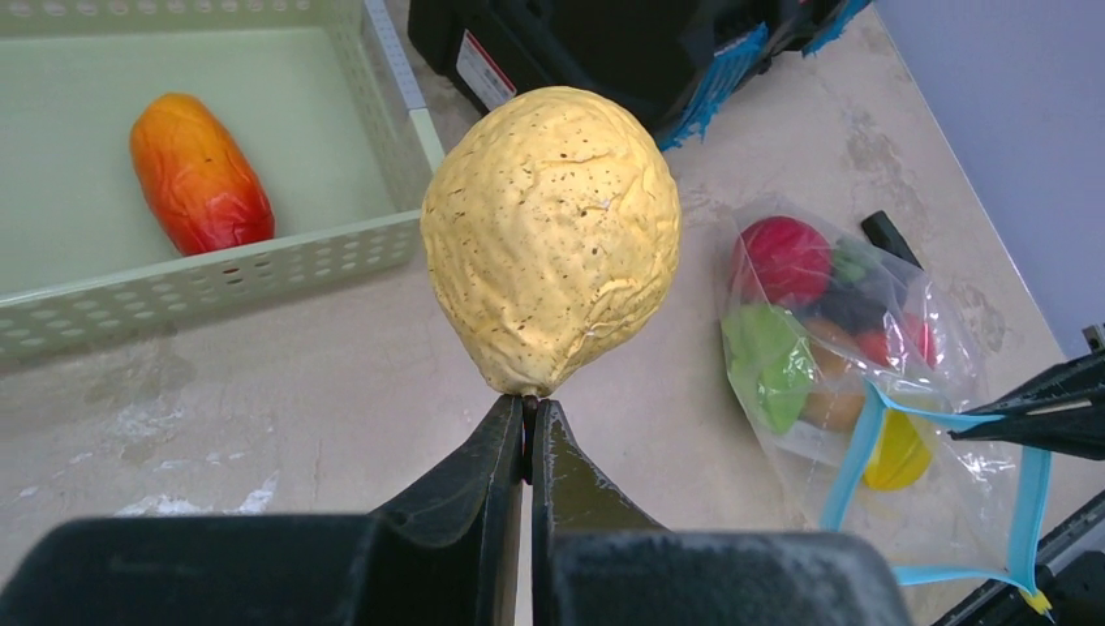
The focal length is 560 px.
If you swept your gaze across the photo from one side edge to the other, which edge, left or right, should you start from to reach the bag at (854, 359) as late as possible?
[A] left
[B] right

A

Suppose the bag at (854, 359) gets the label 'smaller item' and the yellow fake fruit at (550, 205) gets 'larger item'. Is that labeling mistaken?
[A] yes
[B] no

A

